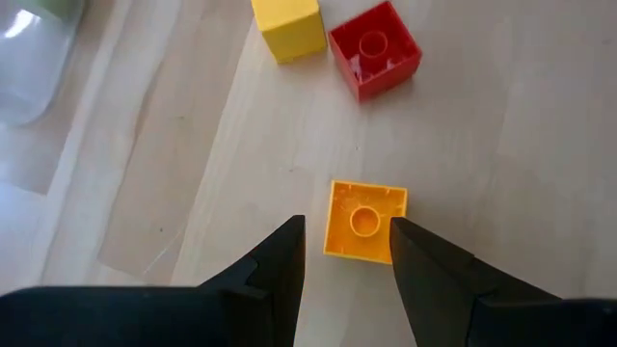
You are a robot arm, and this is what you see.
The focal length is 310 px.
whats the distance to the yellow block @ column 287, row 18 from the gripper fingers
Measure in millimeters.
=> 97
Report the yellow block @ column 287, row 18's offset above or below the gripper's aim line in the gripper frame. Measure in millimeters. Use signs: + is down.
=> -75
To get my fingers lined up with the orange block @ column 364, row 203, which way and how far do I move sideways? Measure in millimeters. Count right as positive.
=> 13
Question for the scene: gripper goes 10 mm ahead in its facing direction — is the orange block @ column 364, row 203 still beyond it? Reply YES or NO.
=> YES.
